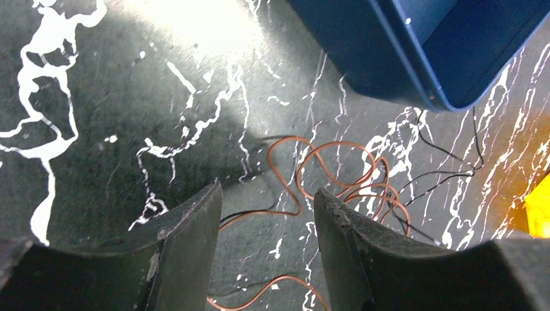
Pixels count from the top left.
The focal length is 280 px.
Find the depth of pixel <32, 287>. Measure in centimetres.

3.6 centimetres.

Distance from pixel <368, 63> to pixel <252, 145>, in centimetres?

About 7.3 centimetres, straight-line.

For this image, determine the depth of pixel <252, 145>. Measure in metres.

The depth is 0.157 metres.

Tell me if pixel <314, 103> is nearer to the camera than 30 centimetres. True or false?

true

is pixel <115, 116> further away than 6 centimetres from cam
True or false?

true

